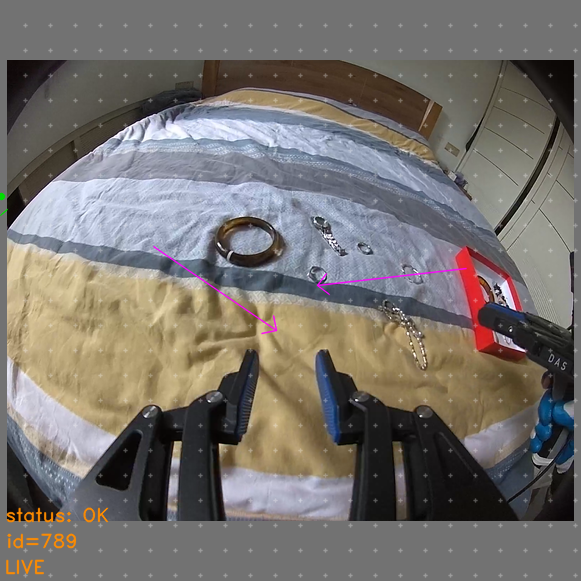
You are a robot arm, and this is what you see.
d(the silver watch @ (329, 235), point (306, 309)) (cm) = 12.4
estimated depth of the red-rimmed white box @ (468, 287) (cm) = 29.1
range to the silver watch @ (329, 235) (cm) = 28.4
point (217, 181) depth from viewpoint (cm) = 31.5
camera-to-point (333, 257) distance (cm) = 26.1
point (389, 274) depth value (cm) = 26.5
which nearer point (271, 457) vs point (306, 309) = point (271, 457)
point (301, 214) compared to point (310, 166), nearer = point (301, 214)
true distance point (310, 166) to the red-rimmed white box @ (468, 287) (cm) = 40.0
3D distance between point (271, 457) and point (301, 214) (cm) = 28.9
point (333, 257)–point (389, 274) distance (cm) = 8.1
